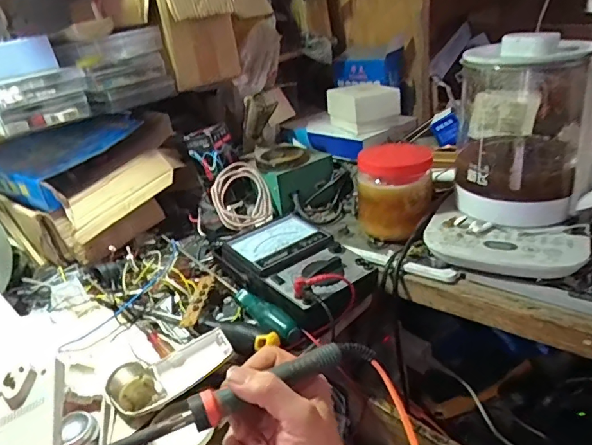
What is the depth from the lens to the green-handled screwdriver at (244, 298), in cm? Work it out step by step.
Opposite edges: (177, 250), (300, 330)
Real size across the line of sight ~ 17.9 cm
Size in the image = sqrt((300 - 177)**2 + (330 - 250)**2) = 147 px
Focal length ~ 480 px
Depth = focal length * real size / size in the image = 480 * 17.9 / 147 = 58.4 cm
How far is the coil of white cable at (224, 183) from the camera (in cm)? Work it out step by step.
Opposite edges: (231, 163), (257, 226)
Real size across the line of sight ~ 10.0 cm
Size in the image = sqrt((257 - 231)**2 + (226 - 163)**2) = 68 px
Depth = focal length * real size / size in the image = 480 * 10.0 / 68 = 70.6 cm
